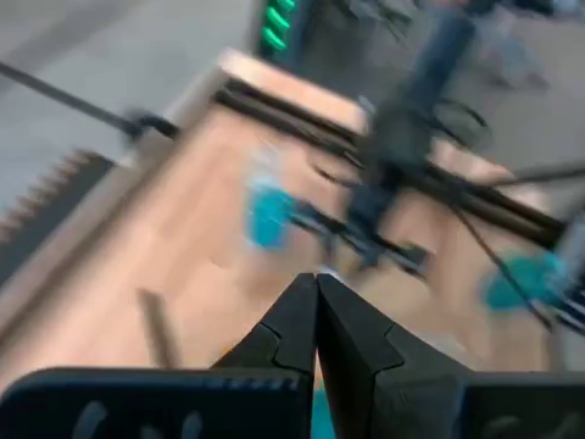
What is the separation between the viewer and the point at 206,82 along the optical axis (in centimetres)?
81.0

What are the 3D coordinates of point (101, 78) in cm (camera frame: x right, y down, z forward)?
(-98.1, -72.4, 199.9)

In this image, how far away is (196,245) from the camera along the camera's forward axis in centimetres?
61.1

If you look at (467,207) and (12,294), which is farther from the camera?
(467,207)

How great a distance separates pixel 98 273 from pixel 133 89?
1.724 m

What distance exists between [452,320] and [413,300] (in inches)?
2.55

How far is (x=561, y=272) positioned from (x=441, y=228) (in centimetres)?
20.8

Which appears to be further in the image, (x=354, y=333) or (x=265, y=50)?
(x=265, y=50)

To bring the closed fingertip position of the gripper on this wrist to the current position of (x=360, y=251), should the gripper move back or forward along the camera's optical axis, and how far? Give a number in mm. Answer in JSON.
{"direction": "forward", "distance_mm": 398}

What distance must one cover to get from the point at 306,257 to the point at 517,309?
0.380 meters

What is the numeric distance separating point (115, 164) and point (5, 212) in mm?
452

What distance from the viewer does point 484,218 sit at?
79.7cm

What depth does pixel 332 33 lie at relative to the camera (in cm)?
255.6

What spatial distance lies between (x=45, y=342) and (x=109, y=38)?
2198 mm

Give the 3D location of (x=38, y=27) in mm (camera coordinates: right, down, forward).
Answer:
(-1387, -1047, 2106)

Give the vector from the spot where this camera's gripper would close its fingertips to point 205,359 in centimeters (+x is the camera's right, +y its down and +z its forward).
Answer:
(-11.4, 15.0, 36.7)

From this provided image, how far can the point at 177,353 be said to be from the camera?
474 millimetres

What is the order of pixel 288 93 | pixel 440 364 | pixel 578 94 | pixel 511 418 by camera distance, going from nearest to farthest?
pixel 511 418 → pixel 440 364 → pixel 288 93 → pixel 578 94

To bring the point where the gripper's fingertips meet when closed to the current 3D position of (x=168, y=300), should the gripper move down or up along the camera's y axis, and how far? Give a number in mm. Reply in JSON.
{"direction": "down", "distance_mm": 95}

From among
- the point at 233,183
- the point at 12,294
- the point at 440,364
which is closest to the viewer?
the point at 440,364

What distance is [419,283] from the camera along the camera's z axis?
61.6cm

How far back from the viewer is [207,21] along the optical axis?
2.513m

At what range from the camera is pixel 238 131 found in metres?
0.775

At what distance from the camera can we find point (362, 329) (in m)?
0.072

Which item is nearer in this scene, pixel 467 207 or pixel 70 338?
pixel 70 338

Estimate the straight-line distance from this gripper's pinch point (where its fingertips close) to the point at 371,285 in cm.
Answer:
50.1

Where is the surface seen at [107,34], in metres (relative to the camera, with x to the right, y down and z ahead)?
(-1.048, -1.048, 2.205)
